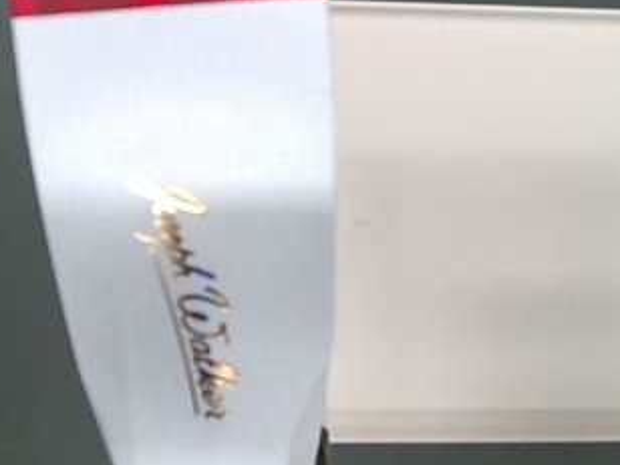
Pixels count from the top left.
The distance between the lens and the surface at [129, 105] is 9.0 centimeters.
The distance between the lens and the surface at [369, 262] is 46.9 centimeters.
The distance between the lens and the surface at [480, 240] is 47.2 centimeters.
The distance between the lens and the surface at [147, 143] is 9.1 centimeters.
The distance between the lens and the surface at [572, 351] is 48.7 centimeters.
The distance between the lens and the surface at [246, 447] is 10.1 centimeters.
In the real scene, the surface at [369, 262] and the surface at [480, 240] are separated by 6.8 centimeters, point to point.
